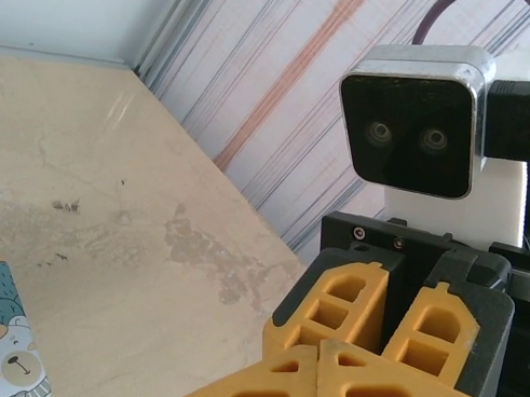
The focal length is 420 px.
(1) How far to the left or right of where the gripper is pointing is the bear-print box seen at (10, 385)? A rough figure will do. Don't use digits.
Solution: twenty centimetres left
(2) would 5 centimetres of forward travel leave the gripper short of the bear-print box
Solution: yes
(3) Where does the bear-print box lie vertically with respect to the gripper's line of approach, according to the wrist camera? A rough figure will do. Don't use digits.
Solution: fifteen centimetres down
